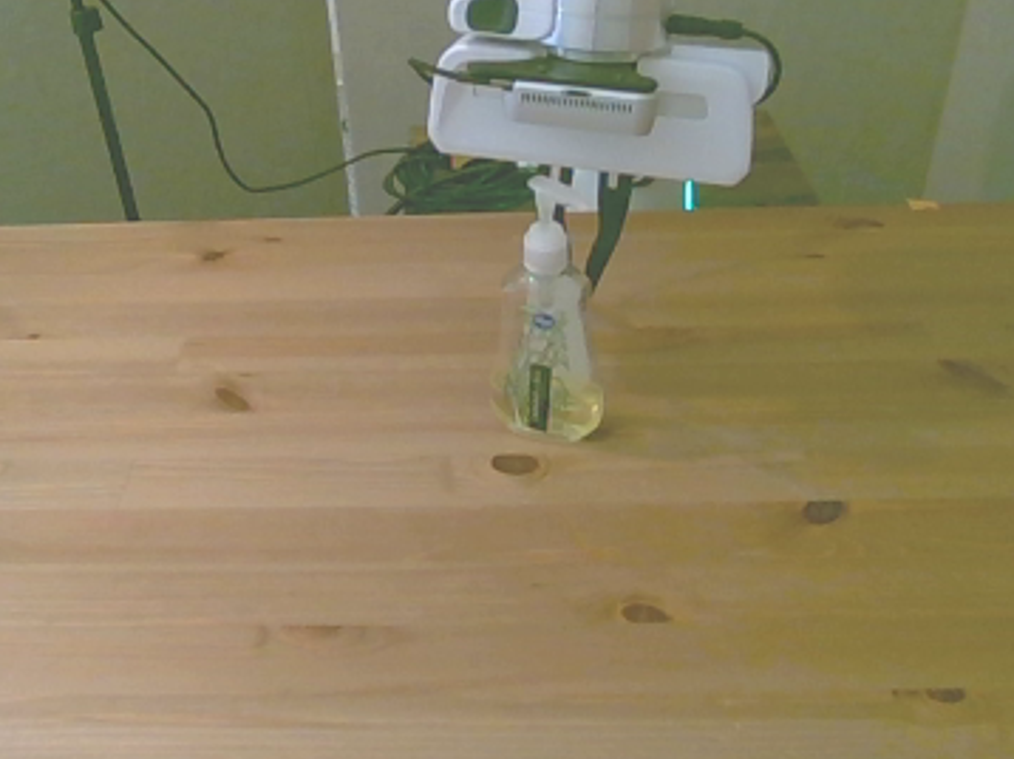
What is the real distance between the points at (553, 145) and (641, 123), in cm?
5.5
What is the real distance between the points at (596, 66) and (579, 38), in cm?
2.5
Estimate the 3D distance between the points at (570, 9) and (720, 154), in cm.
12.5
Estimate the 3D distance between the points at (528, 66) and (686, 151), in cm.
10.7
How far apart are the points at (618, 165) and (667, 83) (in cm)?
5.8
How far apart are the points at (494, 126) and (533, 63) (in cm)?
4.8
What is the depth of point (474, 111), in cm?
68.6
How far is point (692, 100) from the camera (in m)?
0.652
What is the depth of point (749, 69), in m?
0.648
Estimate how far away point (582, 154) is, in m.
0.679
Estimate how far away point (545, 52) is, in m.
0.659
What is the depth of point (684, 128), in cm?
65.8
